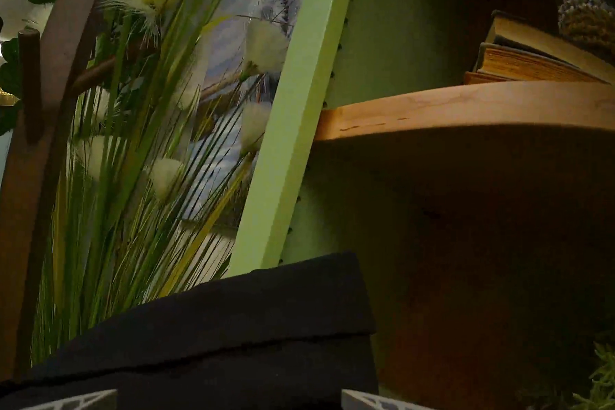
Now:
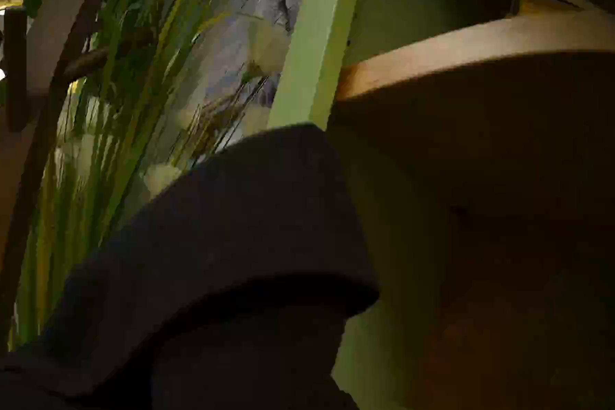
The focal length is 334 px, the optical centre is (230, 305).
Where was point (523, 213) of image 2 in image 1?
[490, 220]
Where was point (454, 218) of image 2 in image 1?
[429, 220]
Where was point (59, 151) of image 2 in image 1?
[69, 147]
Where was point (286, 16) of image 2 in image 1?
[285, 7]
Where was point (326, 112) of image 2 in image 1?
[307, 151]
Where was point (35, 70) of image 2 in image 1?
[48, 86]
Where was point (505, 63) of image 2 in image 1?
[452, 128]
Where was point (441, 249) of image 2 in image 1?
[416, 248]
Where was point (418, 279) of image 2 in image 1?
[392, 276]
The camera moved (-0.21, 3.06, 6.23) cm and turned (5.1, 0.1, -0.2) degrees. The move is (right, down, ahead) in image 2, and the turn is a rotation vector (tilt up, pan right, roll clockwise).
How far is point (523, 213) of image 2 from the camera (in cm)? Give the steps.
Same point in image 1: (490, 220)
Lens distortion: too large to triangulate
Depth ≈ 32.2 cm
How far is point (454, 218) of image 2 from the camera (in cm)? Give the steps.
Same point in image 1: (429, 220)
Lens distortion: too large to triangulate
Depth ≈ 38.6 cm
